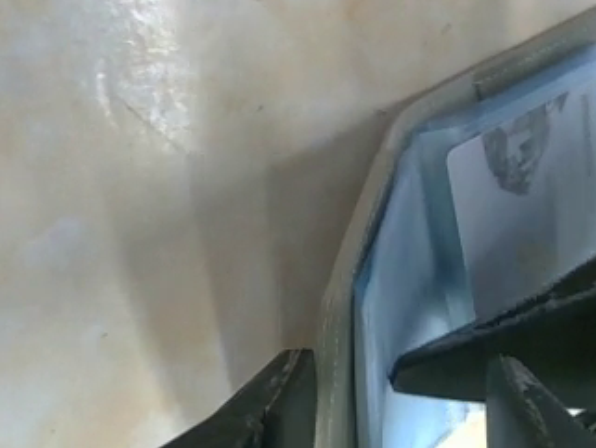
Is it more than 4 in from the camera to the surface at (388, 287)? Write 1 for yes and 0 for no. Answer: 1
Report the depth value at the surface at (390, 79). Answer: That's 19.8 cm.
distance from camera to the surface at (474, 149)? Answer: Looks like 20.0 cm.
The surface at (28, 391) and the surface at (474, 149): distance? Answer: Approximately 11.7 cm.
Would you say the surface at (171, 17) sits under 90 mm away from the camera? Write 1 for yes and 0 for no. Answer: 0
